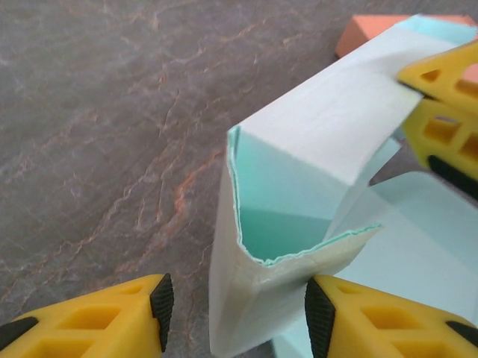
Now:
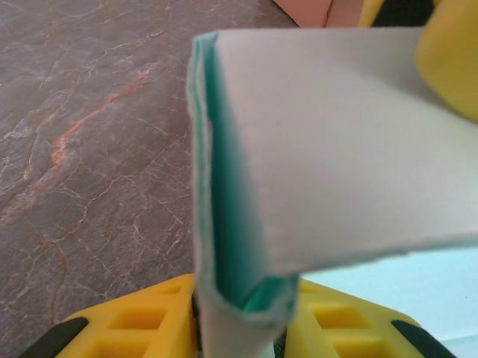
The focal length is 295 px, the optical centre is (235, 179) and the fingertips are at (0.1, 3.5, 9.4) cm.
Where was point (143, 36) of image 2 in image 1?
[237, 92]
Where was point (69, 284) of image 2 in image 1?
[197, 312]
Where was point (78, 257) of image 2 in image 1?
[200, 292]
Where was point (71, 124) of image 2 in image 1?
[186, 175]
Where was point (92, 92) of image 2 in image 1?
[199, 146]
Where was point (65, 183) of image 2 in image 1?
[186, 230]
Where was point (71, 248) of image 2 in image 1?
[195, 284]
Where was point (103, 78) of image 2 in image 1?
[207, 133]
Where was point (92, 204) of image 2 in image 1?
[207, 251]
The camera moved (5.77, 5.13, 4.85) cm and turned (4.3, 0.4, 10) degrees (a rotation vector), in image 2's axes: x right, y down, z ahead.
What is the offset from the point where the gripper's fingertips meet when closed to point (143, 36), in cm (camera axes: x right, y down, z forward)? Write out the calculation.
In image 1: (237, 92)
Lens distortion: small
Corrected for the turn = (237, 92) rotated by (-4.3, -0.4, -10) degrees = (222, 117)
Parallax in y = 117 - 36 = 81 px
Pixels from centre = 117 - 179 = -62 px
Depth = (focal length * move down - pixels from centre * move ahead) / parallax = (295 * 5.13 - (-62) * 4.85) / 81 = (1513.35 - (-300.7)) / 81 = 1814.05 / 81 = 22.4 cm
Right of the camera = (x - centre x) * depth / focal length = (143 - 235) * 22.4 / 295 = -7.0 cm
Down from the camera = (y - centre y) * depth / focal length = (36 - 179) * 22.4 / 295 = -10.9 cm
From the fingertips = (right, down, depth) - fingertips = (-7.0, -10.9, 22.4) - (0.1, 3.5, 9.4) = (-7.1, -14.4, 13.0) cm
If I closed now, would that point be between the fingertips? no
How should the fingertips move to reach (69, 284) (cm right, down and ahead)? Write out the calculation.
In image 1: (197, 312)
Lens distortion: small
Corrected for the turn = (197, 312) rotated by (-4.3, -0.4, -10) degrees = (220, 345)
Parallax in x = 220 - 69 = 151 px
Pixels from centre = 220 - 235 = -15 px
Depth = (focal length * move right - pixels from centre * move ahead) / parallax = (295 * 5.77 - (-15) * 4.85) / 151 = (1702.15 - (-72.75)) / 151 = 1774.9 / 151 = 11.8 cm
Right of the camera = (x - centre x) * depth / focal length = (69 - 235) * 11.8 / 295 = -6.6 cm
Down from the camera = (y - centre y) * depth / focal length = (284 - 179) * 11.8 / 295 = 4.2 cm
From the fingertips = (right, down, depth) - fingertips = (-6.6, 4.2, 11.8) - (0.1, 3.5, 9.4) = (-6.7, 0.7, 2.4) cm
If I closed now, would that point be between the fingertips? no
